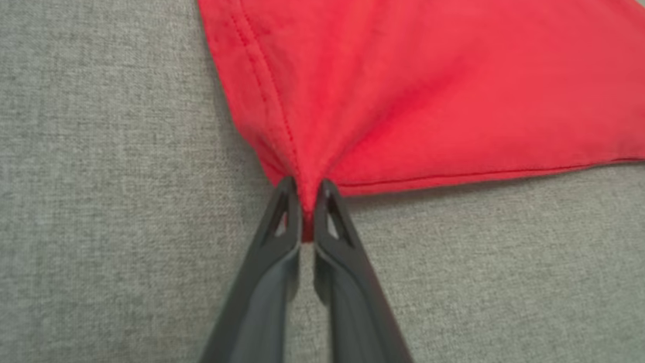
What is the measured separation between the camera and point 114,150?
11.3 cm

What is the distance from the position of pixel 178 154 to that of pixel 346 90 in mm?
68

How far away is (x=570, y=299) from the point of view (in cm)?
16.6

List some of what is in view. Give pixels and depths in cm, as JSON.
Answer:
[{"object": "shirt", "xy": [458, 44], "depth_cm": 20.0}]

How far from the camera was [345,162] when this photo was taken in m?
0.138

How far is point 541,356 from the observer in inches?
5.96

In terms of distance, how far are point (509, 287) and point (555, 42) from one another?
0.566 ft

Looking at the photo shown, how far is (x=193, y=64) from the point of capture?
13.7cm

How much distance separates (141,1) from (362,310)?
14.2 centimetres

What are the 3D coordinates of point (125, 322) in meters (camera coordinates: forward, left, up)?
(0.098, 0.053, -0.038)

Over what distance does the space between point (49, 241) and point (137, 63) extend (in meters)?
0.068

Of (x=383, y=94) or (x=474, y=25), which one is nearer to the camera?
(x=383, y=94)

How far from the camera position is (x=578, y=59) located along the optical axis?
242mm

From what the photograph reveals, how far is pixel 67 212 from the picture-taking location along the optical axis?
0.101m

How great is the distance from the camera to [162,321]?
102mm

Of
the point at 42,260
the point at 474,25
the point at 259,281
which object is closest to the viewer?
the point at 259,281

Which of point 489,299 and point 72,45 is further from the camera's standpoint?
point 489,299

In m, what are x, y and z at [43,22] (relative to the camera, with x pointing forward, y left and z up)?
(0.121, 0.098, 0.056)
